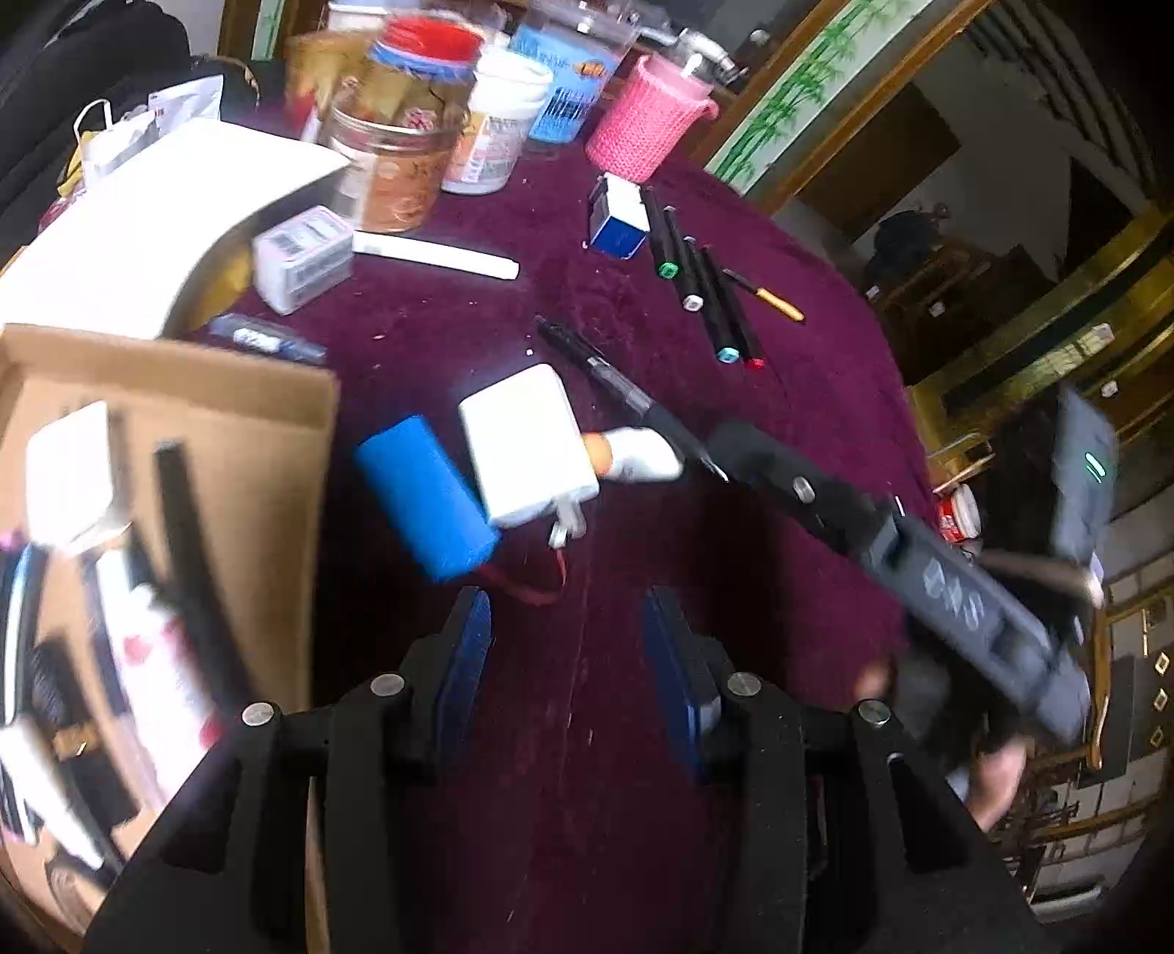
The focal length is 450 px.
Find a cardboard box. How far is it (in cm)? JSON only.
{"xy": [243, 410], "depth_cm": 15.0}
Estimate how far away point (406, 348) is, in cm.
21.5
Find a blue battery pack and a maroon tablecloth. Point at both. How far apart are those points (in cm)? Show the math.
Blue battery pack: at (422, 495), depth ≈ 17.4 cm
Maroon tablecloth: at (793, 382), depth ≈ 36.8 cm
Offset in the image plane ≈ 28.1 cm
Depth offset = 36.8 − 17.4 = 19.4 cm
Straight-line distance = √(offset in the image plane² + depth offset²) = √(28.1² + 19.4²) = 34.1 cm
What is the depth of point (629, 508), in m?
0.235
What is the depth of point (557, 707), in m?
0.178
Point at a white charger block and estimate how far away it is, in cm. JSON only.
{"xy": [525, 439], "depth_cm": 18.4}
